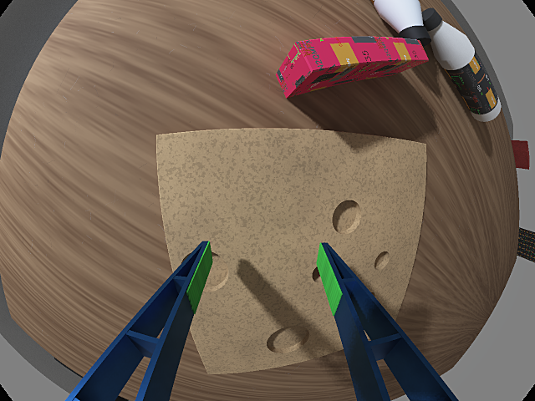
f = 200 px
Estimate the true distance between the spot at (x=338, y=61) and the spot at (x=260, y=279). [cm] approx. 14 cm
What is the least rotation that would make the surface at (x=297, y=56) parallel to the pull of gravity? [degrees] approx. 0°
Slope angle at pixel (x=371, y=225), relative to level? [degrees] approx. 0°
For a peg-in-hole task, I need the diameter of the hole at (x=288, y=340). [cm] approx. 4 cm
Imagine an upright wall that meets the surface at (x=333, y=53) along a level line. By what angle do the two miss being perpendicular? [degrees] approx. 0°
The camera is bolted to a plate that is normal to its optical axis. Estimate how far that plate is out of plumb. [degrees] approx. 75°
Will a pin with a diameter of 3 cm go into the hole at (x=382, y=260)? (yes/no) no
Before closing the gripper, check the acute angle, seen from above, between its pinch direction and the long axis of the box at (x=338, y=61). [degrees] approx. 24°
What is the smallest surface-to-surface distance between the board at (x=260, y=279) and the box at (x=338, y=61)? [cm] approx. 2 cm
